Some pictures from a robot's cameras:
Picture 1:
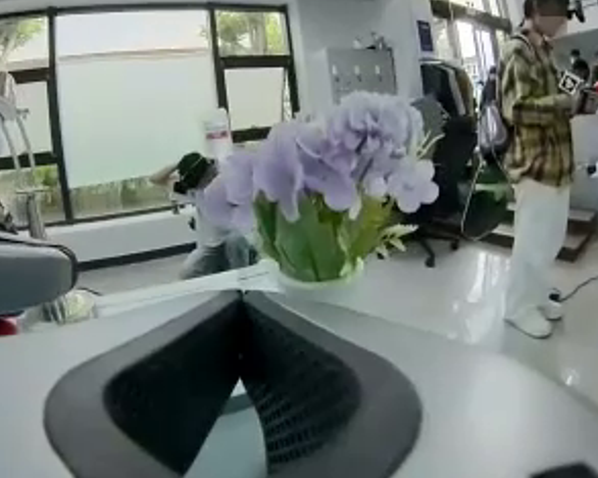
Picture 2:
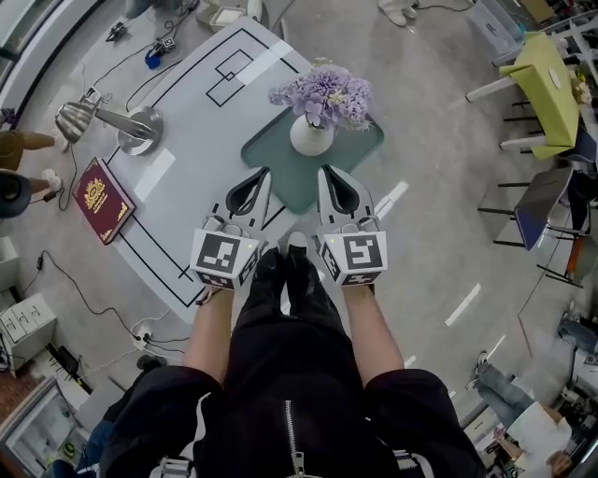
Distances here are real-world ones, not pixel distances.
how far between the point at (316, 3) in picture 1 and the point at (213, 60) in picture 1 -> about 1.4 m
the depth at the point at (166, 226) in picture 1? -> about 2.6 m
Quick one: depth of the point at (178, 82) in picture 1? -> about 2.6 m
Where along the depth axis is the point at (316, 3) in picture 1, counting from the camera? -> about 2.8 m
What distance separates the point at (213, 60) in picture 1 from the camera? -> about 2.7 m
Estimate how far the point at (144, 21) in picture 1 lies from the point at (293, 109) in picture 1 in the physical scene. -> about 1.9 m
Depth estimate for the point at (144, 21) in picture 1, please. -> about 2.3 m
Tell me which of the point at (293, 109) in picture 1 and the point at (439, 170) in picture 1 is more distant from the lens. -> the point at (293, 109) in picture 1
